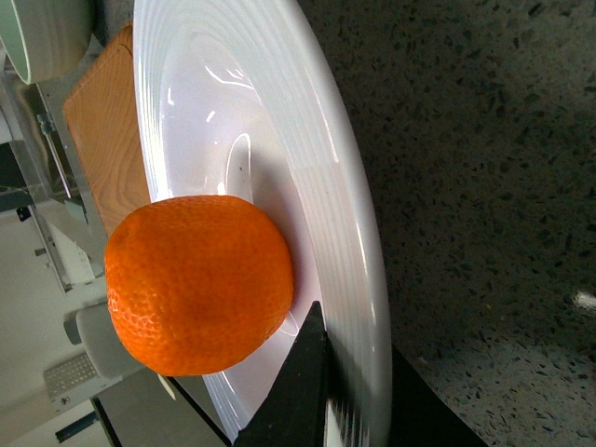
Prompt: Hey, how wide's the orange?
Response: approximately 6.8cm

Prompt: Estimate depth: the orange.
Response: approximately 12.2cm

